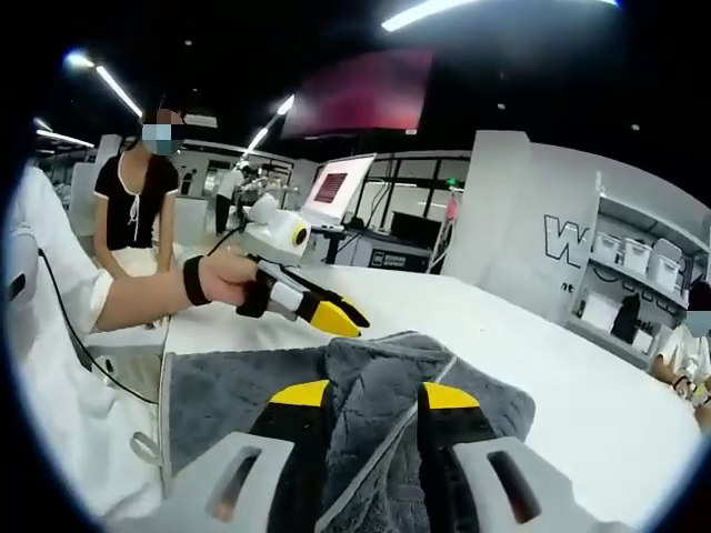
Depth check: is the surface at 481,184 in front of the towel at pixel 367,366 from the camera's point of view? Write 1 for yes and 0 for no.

0

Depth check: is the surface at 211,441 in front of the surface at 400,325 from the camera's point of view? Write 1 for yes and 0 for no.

1

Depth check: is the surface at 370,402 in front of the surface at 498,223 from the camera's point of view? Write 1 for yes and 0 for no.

1

